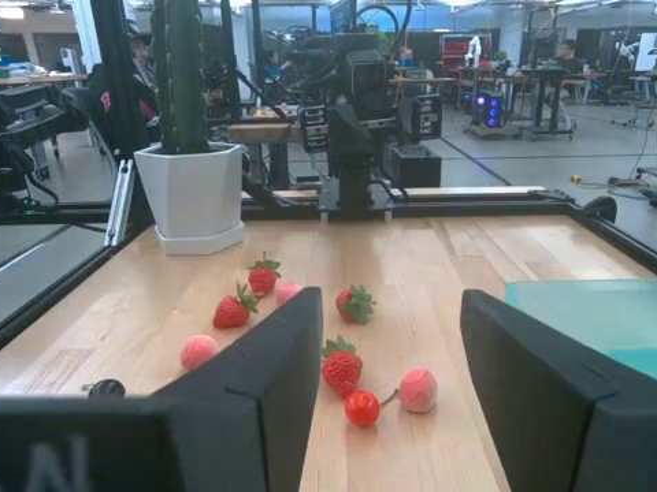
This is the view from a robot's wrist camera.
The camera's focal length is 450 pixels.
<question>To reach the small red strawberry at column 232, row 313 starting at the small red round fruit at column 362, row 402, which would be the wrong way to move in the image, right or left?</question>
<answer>Right.</answer>
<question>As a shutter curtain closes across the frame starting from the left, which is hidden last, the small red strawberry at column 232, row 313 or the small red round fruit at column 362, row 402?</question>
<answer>The small red round fruit.</answer>
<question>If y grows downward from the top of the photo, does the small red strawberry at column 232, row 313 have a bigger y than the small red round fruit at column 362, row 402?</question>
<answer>No.</answer>
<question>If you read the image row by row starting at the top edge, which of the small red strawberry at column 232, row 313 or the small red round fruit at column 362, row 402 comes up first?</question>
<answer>The small red strawberry.</answer>
